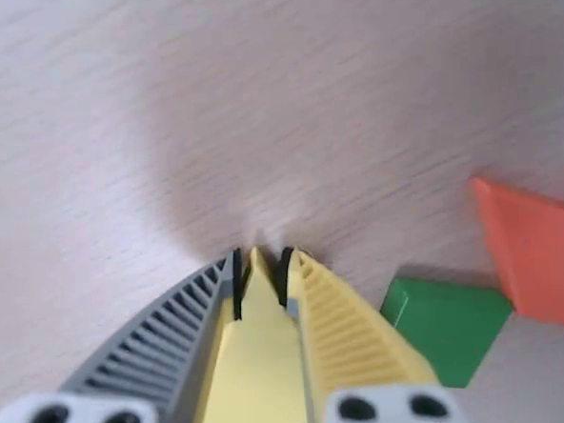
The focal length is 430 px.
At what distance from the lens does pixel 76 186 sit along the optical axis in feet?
0.362

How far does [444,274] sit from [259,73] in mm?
91

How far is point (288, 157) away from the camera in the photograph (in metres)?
0.115

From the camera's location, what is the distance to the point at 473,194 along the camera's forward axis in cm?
13.0

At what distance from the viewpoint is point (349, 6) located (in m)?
0.097

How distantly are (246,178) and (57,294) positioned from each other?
0.067 meters

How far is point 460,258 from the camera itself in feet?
0.470

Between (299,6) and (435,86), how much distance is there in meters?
0.040

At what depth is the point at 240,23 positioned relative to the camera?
0.096 m

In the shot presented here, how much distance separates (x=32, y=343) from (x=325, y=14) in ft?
0.426

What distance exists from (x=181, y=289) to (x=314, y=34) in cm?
6.8

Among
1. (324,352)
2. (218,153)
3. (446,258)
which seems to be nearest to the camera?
(324,352)

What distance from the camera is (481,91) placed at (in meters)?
0.113

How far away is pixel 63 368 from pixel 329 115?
0.391 feet

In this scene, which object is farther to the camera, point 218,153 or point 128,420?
point 218,153

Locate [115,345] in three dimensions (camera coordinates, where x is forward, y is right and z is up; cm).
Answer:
(8.7, -3.4, -2.7)

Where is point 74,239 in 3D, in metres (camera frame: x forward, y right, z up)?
(0.118, -0.057, -0.008)

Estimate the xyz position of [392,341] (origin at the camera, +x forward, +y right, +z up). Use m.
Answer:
(0.094, 0.023, -0.027)

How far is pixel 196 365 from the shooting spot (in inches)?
3.49

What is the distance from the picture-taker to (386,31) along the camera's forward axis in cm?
10.1

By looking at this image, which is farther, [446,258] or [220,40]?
[446,258]

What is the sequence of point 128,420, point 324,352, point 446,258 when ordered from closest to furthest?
point 128,420
point 324,352
point 446,258

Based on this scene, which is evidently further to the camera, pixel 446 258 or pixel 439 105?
pixel 446 258
